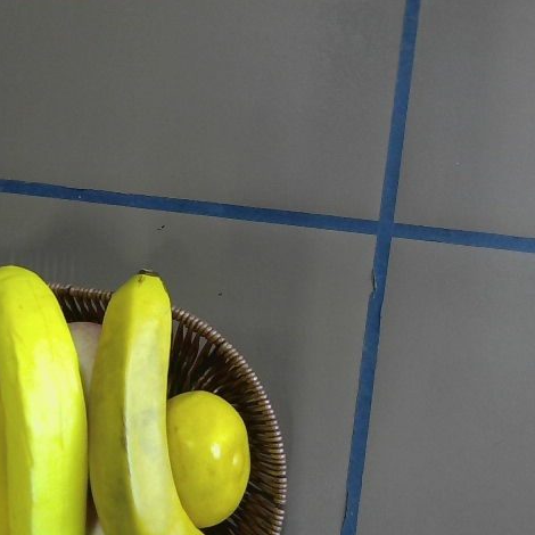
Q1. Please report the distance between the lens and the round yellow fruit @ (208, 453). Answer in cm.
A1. Approx. 29.4 centimeters

